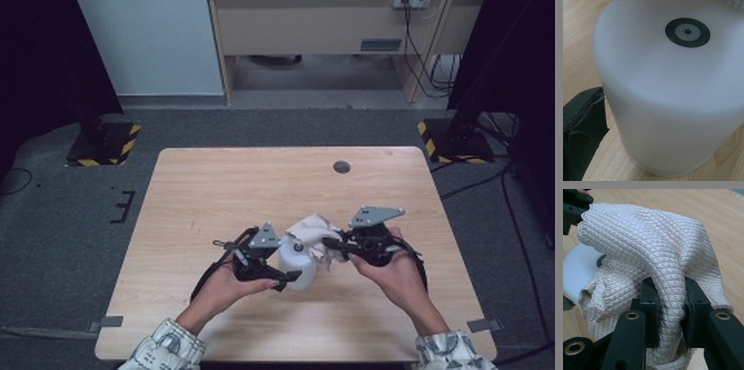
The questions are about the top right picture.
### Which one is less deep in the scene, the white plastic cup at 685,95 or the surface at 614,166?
the white plastic cup at 685,95

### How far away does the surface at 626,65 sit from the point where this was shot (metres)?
~0.061 metres

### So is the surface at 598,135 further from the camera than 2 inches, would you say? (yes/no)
yes

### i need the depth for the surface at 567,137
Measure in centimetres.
~6.6 centimetres

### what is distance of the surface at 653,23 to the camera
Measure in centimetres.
~6.9 centimetres

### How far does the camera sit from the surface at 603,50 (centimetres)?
~6.3 centimetres

